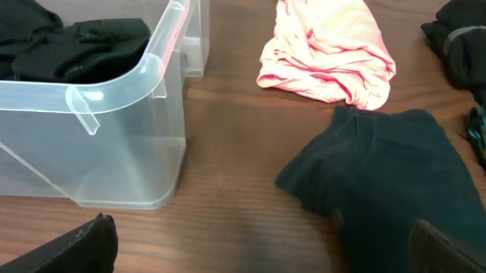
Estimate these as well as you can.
Q1. Is the container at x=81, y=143 less than 8 cm from the gripper's fingertips?
A1. No.

Q2. What lateral offset do the fingertips have to make up to be aligned with the pink garment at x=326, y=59? Answer in a sentence.
A2. Measured left/right from the fingertips, the pink garment sits 6.8 cm right.

Q3. Along the approach axis only, how far from the fingertips to the pink garment? Answer in a sentence.
A3. Along the gripper's pointing direction, the pink garment lies ahead of the fingertips by 25.6 cm.

